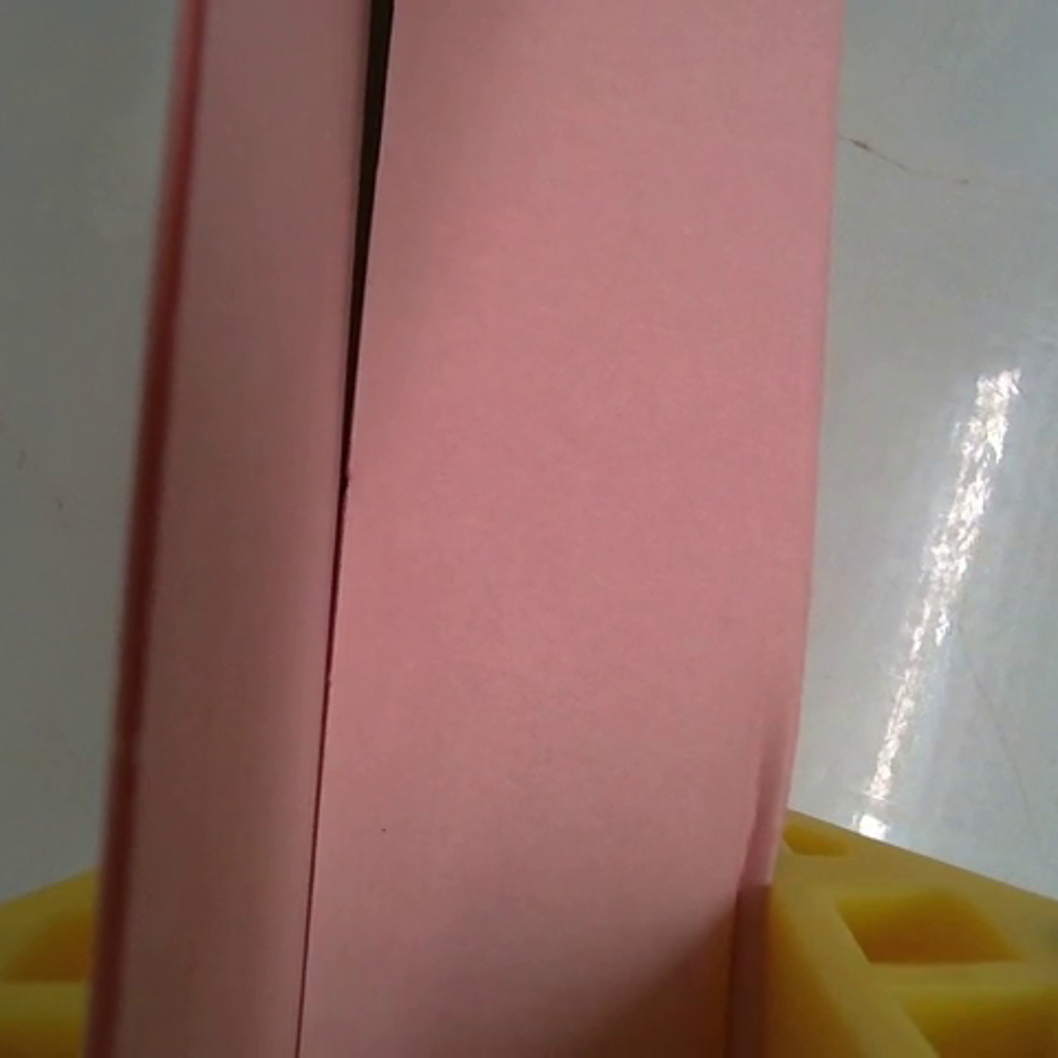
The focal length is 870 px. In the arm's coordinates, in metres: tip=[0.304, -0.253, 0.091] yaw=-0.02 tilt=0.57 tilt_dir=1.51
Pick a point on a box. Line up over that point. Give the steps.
Box: at (567, 552)
Spot straight below the gripper: (516, 850)
Gap right in the image: about 0.003 m
Gap up in the image: about 0.029 m
Image right, in the arm's axes = (cos(yaw), sin(yaw)) = (cos(-0.02), sin(-0.02)) = (1.000, -0.020)
Image up, in the arm's axes = (-sin(yaw), cos(yaw)) = (0.020, 1.000)
Move = gap right * image right + gap up * image up = 0.003 * (1.000, -0.020) + 0.029 * (0.020, 1.000) = (0.004, 0.029) m
Target = tip + move = (0.304, -0.253) + (0.004, 0.029) = (0.308, -0.224) m
Distance to move = sqrt(0.004^2 + 0.029^2) = 0.029 m
Already lined up (within 0.02 m)? 0.029 >= 0.02, so no
